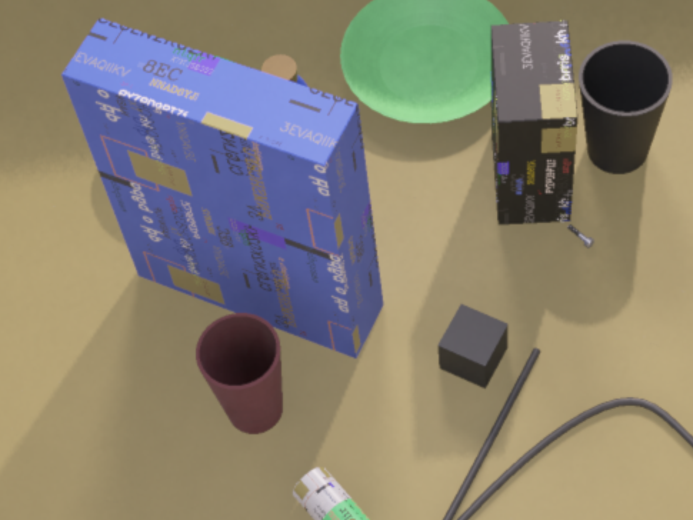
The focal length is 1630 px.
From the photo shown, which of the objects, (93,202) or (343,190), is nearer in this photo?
(343,190)

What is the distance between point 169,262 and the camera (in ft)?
4.511

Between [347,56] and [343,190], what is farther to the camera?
[347,56]

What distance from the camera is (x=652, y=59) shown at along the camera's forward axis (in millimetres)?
1383

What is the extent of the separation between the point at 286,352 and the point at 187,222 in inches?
6.28

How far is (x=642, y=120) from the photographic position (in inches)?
53.47

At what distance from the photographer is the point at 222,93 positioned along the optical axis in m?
1.155

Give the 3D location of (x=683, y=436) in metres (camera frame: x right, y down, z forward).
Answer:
(0.271, 0.142, 1.309)

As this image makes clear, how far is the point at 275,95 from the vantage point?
1151 millimetres

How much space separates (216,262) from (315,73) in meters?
0.275

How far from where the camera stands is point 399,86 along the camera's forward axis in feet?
4.945

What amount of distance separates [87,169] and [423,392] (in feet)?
1.262

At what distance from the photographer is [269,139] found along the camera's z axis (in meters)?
1.132

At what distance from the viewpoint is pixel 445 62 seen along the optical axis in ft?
4.977

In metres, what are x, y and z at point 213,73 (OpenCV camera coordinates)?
(-0.095, -0.134, 1.165)

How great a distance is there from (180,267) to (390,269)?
183mm
